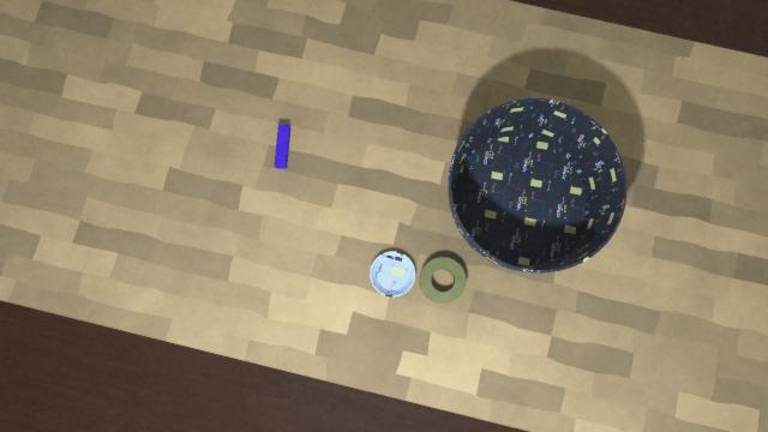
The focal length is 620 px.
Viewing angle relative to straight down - 10 deg
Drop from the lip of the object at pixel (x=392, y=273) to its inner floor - 8 millimetres
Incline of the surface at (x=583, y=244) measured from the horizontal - 81 deg
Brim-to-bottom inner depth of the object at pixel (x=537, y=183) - 106 millimetres
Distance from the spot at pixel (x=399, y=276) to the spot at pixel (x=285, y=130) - 260 millimetres
